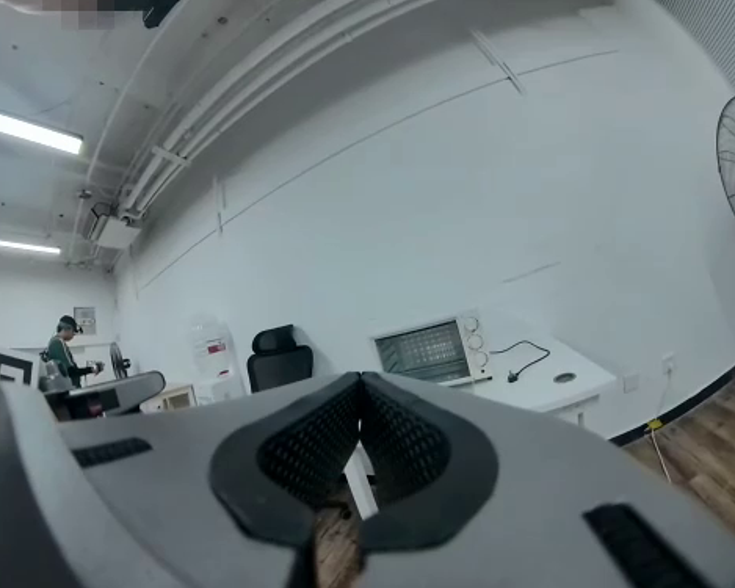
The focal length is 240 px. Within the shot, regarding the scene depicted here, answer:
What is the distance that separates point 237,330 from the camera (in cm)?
178.8

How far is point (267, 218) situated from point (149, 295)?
105.49 inches

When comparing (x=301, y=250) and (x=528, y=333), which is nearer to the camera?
(x=528, y=333)

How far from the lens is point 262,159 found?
168.5 centimetres

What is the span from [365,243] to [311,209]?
1.581ft

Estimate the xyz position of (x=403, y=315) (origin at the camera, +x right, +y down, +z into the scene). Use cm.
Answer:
(18.9, 11.7, 123.8)

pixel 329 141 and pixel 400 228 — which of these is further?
pixel 329 141

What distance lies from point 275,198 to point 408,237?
1.079 meters

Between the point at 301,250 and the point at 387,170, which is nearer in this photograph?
the point at 387,170

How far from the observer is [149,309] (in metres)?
2.687

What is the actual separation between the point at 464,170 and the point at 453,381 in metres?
1.012

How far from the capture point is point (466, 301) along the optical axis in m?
1.107

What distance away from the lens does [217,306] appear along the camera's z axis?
190.4cm

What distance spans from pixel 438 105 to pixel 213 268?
2.206 metres

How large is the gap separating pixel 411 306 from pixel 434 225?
44.0 centimetres

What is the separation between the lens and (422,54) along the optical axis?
3.658ft

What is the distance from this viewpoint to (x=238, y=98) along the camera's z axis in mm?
1217

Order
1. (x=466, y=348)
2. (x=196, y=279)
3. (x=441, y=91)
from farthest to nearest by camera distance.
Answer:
(x=196, y=279), (x=441, y=91), (x=466, y=348)

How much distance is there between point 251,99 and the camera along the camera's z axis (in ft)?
4.141

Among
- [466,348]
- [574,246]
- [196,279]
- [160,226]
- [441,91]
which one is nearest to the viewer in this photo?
[466,348]

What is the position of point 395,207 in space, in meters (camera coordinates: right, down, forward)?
(0.157, -0.473, 1.234)

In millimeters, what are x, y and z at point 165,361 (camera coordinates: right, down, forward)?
(-2587, 948, 2475)

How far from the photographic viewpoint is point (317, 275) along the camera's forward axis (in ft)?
4.763
